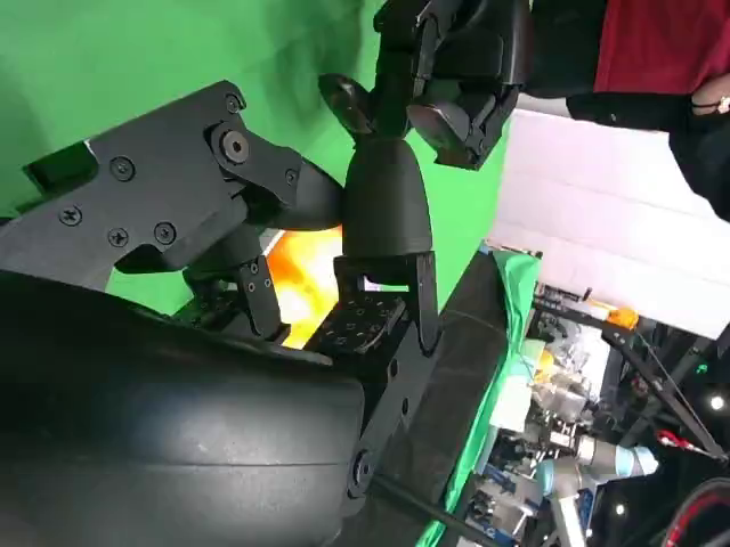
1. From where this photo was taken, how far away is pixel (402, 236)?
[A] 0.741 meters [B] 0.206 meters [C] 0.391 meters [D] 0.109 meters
[D]
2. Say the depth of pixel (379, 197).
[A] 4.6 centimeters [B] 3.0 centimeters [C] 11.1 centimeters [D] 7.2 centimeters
[C]
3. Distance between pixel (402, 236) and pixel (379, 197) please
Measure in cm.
1.1 centimeters
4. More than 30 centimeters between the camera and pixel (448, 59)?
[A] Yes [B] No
[B]
